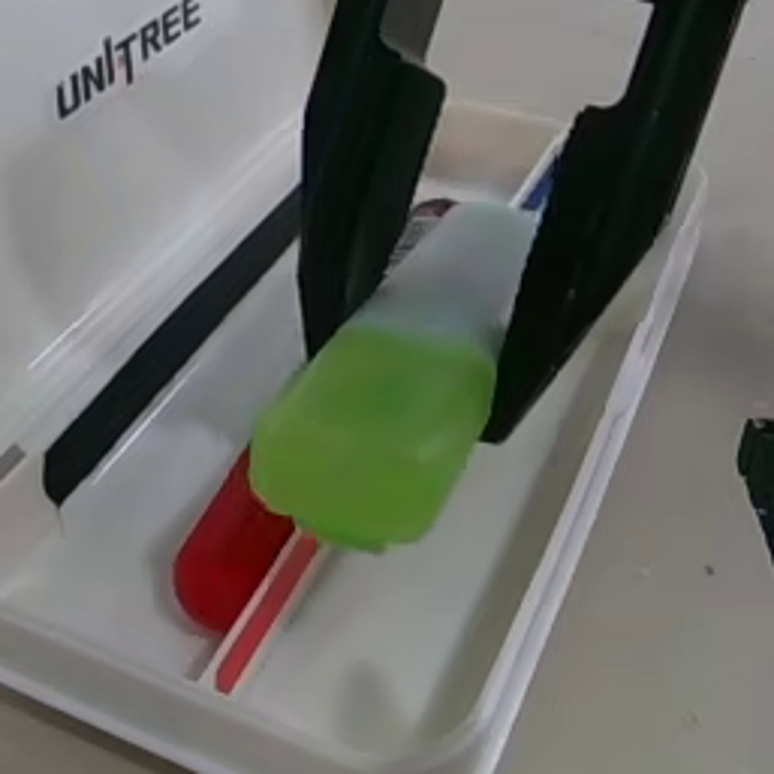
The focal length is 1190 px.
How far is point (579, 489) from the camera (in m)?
0.185
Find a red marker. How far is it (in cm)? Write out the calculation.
Pixel: (218, 549)
Opposite edges: (197, 524), (269, 569)
Size in the image = √((269 - 197)² + (569 - 524)²) = 85 px
Actual size ≈ 1.4 cm
Distance = focal length × actual size / size in the image = 1190 × 1.4 / 85 = 19.6 cm
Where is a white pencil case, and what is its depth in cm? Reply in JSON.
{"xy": [299, 748], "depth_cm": 15.5}
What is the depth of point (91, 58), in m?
0.220
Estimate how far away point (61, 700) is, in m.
0.175
